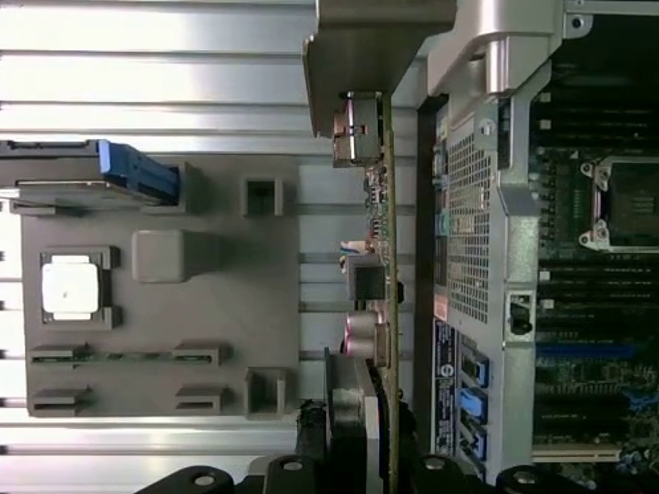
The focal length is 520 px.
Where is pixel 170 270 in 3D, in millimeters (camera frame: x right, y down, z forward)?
(-84, 13, 275)

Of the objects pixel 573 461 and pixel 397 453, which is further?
pixel 573 461

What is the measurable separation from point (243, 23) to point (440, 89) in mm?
174

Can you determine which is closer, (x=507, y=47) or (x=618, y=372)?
(x=507, y=47)

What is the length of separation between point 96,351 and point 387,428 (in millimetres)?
358

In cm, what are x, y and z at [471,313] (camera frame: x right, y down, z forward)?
(8.6, 4.0, 31.4)

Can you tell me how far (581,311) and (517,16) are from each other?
24.7 centimetres

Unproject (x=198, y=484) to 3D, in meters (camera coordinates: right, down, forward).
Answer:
(-0.024, 0.044, 0.095)

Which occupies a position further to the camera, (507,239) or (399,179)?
(399,179)

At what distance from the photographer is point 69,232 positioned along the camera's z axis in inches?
16.14

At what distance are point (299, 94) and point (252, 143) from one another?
0.176ft

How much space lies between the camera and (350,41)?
10.0 centimetres

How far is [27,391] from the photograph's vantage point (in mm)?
413

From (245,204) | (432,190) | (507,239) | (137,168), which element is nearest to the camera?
(507,239)

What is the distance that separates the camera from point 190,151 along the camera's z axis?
0.420 metres

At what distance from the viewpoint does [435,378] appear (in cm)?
40.9

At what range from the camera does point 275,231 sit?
417 millimetres

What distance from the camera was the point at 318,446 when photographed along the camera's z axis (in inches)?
4.76

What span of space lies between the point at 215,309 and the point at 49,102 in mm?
212

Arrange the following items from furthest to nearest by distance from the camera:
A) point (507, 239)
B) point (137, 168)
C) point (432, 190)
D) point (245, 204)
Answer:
point (432, 190), point (245, 204), point (137, 168), point (507, 239)

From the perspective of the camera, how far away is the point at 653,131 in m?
0.406

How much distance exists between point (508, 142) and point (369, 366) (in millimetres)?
182

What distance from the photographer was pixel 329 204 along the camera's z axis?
422mm
